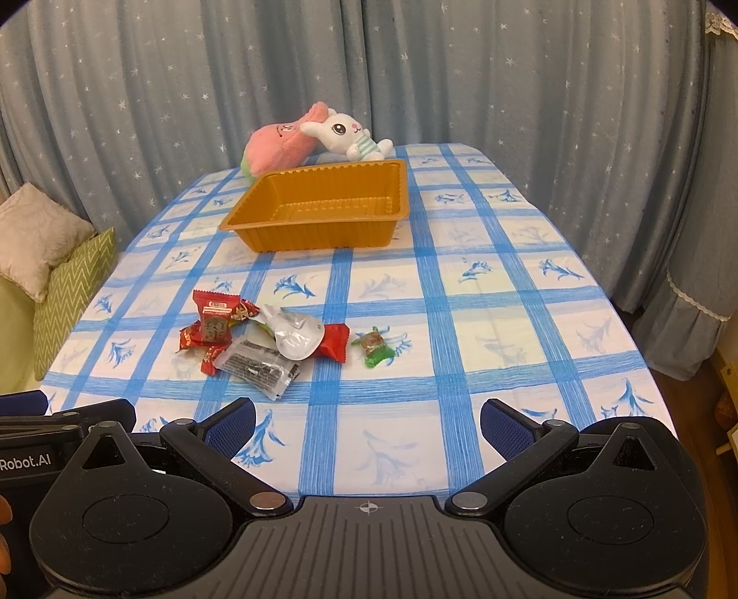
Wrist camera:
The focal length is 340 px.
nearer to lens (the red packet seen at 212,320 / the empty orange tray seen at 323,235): red packet
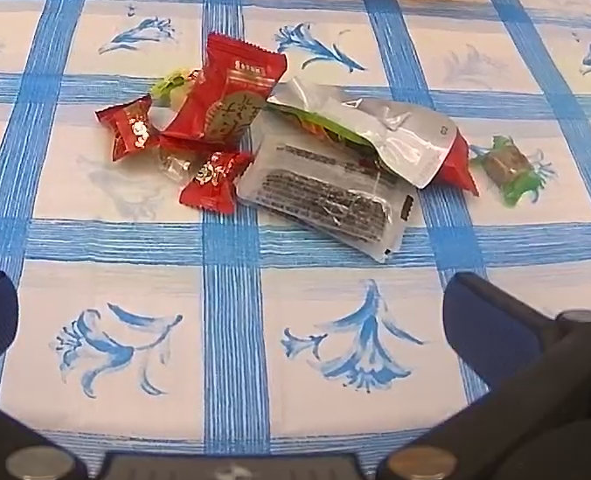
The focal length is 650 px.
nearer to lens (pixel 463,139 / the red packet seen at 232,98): red packet seen at 232,98
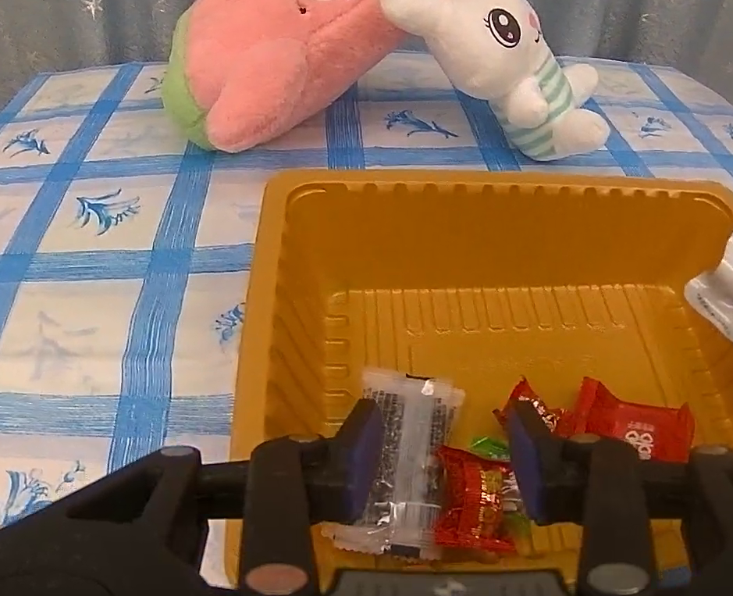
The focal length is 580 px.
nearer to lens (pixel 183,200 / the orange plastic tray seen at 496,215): orange plastic tray seen at 496,215
